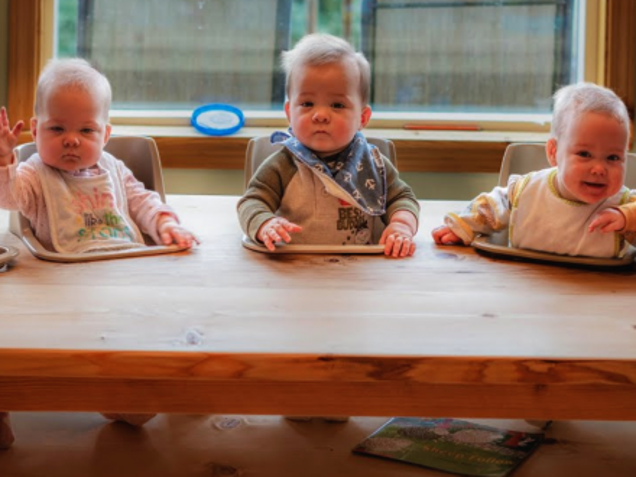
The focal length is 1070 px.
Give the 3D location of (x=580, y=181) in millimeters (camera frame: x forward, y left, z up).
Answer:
(1708, -422, 92)

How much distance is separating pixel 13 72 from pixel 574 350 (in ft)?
6.34

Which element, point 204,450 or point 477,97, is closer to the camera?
point 204,450

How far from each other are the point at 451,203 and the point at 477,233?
1.40ft

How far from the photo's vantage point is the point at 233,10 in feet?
9.54

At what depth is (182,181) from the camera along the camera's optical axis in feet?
9.20

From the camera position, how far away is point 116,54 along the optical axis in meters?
2.91

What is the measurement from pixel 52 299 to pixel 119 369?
27 centimetres

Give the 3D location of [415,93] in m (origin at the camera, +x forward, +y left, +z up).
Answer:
(2.92, -0.27, 0.40)

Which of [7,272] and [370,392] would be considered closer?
[370,392]

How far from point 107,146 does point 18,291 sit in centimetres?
59

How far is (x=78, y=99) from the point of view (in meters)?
1.80

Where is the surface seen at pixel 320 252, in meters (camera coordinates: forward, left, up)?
(1.79, 0.00, -0.02)

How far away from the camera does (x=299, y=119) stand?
1862 millimetres

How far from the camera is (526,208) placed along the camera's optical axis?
1.79 meters

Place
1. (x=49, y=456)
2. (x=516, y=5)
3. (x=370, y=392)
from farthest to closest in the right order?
(x=516, y=5)
(x=49, y=456)
(x=370, y=392)

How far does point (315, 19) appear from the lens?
9.47ft

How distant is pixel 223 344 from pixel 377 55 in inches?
69.9

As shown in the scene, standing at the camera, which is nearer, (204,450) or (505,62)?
(204,450)

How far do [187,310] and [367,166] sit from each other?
0.61m

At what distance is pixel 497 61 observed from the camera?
290cm

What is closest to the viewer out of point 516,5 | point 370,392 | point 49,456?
point 370,392

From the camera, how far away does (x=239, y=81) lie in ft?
9.60
